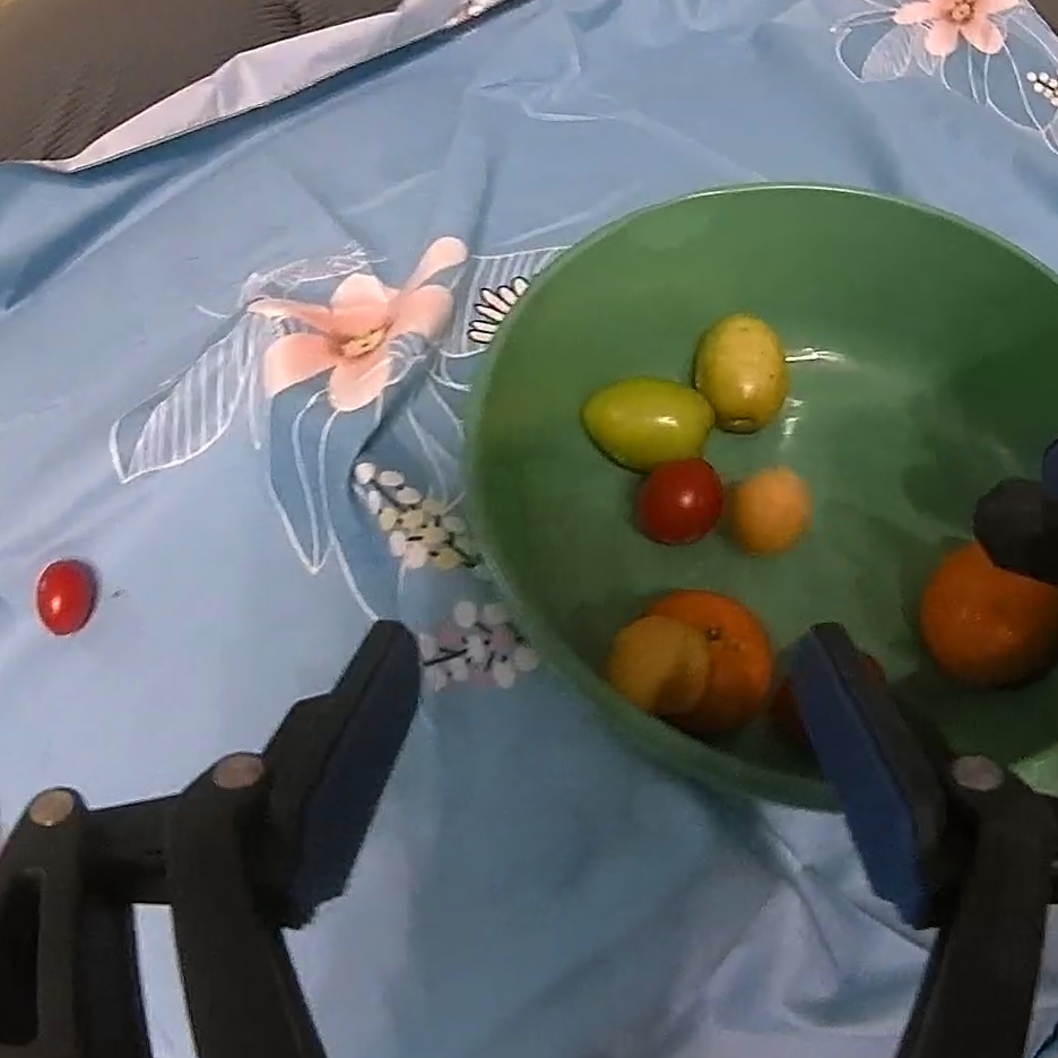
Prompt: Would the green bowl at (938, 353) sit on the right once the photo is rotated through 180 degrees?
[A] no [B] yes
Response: A

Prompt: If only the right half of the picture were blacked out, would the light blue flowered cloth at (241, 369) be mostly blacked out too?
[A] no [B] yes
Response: A

